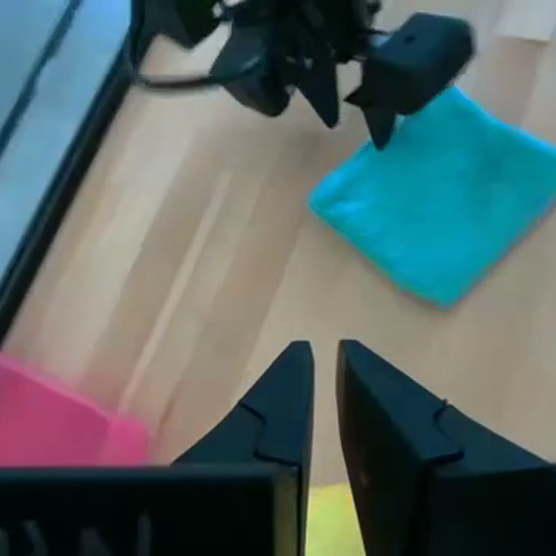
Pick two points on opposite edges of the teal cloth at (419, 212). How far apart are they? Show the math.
Actual size ≈ 15.4 cm
Opposite edges: (372, 260), (506, 125)
Size in pixels = √((506 - 372)² + (260 - 125)²) = 190 px
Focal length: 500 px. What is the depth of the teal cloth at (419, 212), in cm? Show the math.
Depth = focal length × actual size / size in pixels = 500 × 15.4 / 190 = 40.5 cm
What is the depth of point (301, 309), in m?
0.403
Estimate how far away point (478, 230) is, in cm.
37.7
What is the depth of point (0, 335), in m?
0.475
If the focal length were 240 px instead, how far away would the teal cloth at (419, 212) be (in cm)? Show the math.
Depth = focal length × actual size / size in pixels = 240 × 15.4 / 190 = 19.5 cm
